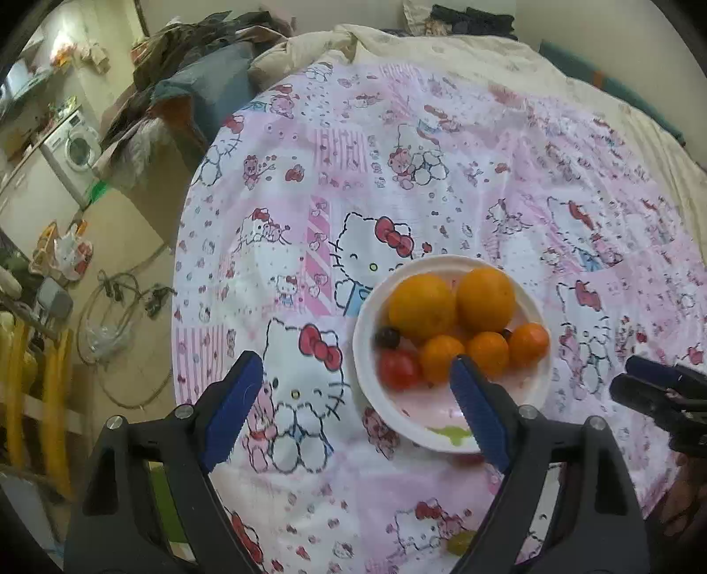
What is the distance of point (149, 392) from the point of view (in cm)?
69.4

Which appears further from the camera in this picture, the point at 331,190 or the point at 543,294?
the point at 331,190

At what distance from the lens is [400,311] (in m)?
0.23

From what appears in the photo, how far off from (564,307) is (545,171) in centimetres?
26.5

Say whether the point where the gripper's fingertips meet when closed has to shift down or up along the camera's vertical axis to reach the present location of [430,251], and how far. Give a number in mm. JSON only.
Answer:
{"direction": "up", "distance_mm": 71}

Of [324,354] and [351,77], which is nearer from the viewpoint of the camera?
[324,354]

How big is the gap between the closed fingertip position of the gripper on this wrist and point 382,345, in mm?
109

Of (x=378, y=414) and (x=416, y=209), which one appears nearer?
(x=378, y=414)

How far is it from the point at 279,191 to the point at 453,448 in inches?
13.40

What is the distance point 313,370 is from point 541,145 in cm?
52.4

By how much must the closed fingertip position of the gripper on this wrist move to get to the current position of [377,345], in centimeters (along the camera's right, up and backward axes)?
(2.0, -2.1, -10.8)

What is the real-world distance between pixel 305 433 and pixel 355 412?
4.7cm

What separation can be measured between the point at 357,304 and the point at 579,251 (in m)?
0.32

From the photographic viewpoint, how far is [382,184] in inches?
13.99

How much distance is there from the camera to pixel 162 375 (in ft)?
2.38

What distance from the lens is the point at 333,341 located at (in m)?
0.24

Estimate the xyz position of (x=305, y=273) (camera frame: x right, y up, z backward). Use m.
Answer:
(-0.050, 0.010, -0.276)

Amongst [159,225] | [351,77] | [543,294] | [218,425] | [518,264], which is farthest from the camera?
[159,225]

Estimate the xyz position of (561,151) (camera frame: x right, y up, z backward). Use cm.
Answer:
(41.6, 26.6, -38.3)

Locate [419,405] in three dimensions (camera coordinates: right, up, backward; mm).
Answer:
(56, -108, -218)

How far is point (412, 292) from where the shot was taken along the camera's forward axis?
0.23m

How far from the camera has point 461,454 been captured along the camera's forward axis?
7.60 inches

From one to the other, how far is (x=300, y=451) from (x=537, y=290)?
299 mm

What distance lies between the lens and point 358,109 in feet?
1.44

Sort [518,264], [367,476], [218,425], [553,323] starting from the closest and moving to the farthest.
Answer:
[218,425]
[367,476]
[553,323]
[518,264]

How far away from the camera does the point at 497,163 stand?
0.37 m

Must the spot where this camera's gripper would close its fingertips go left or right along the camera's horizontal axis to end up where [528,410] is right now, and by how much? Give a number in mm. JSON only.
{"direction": "right", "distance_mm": 56}
